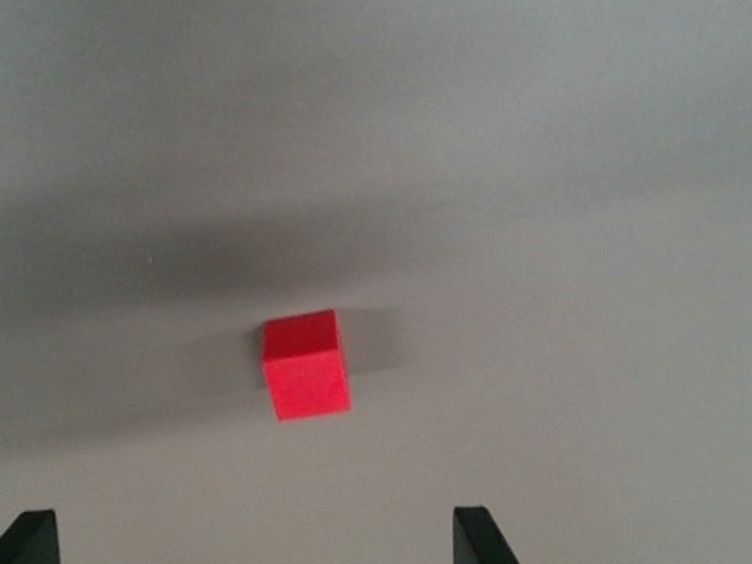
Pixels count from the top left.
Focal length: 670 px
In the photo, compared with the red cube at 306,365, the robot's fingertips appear lower.
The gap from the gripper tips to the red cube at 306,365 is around 14 cm.
